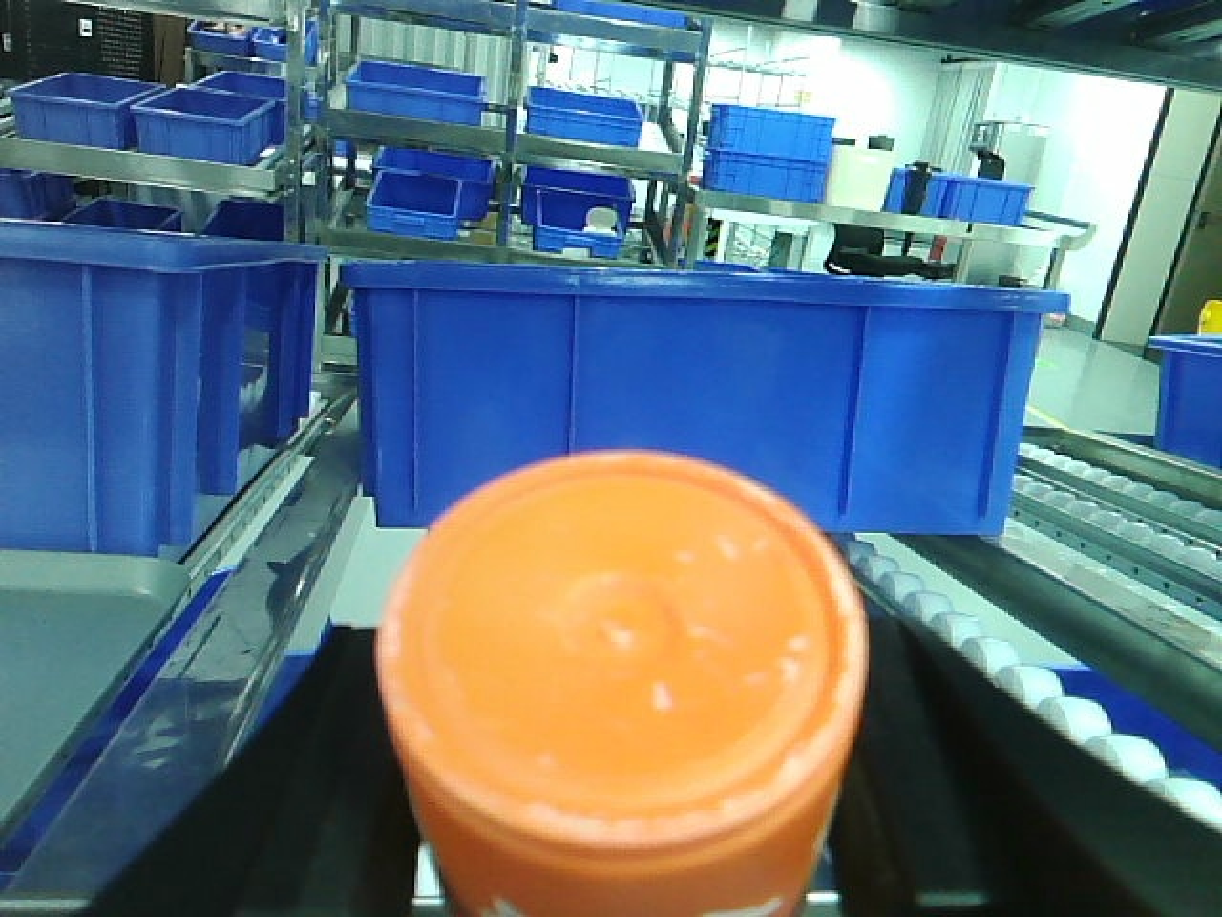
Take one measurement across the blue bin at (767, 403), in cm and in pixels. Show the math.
Physical size ≈ 43.7 cm
Edges: (360, 394), (1027, 409)
Size in pixels = √((1027 - 360)² + (409 - 394)²) = 667 px
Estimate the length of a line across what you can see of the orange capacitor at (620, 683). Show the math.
Physical size ≈ 4.2 cm
Edges: (379, 683), (865, 683)
Size in pixels = 865 - 379 = 486 px
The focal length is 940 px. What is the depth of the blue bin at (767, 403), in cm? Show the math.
Distance from the camera = focal length · physical size / size in pixels = 940 · 43.7 / 667 = 61.6 cm
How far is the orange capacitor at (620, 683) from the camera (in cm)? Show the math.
Distance from the camera = focal length · physical size / size in pixels = 940 · 4.2 / 486 = 8.1 cm
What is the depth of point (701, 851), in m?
0.072
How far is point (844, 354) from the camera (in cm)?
61.2
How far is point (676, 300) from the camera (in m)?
0.589
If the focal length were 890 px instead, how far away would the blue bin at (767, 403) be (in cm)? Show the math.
Distance from the camera = focal length · physical size / size in pixels = 890 · 43.7 / 667 = 58.3 cm
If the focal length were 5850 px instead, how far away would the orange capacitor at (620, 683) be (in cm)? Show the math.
Distance from the camera = focal length · physical size / size in pixels = 5850 · 4.2 / 486 = 50.6 cm
